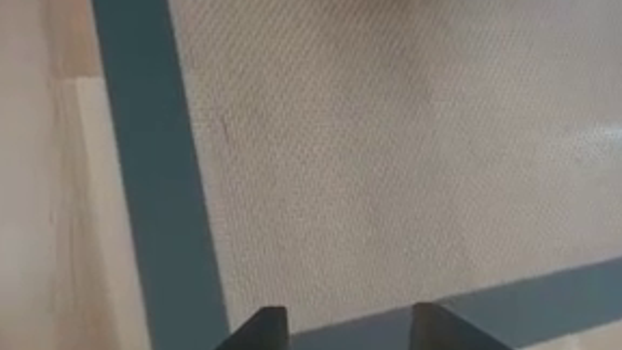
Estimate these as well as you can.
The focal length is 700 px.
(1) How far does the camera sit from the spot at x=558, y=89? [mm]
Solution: 309 millimeters.
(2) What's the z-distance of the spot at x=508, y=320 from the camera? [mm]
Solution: 269 millimeters.
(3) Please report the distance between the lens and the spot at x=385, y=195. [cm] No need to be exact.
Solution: 26 centimeters.
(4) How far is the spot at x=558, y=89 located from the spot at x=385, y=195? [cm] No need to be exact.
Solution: 11 centimeters.
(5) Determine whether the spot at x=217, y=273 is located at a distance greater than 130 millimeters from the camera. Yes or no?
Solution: Yes.
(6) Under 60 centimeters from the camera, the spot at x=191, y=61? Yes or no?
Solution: Yes.
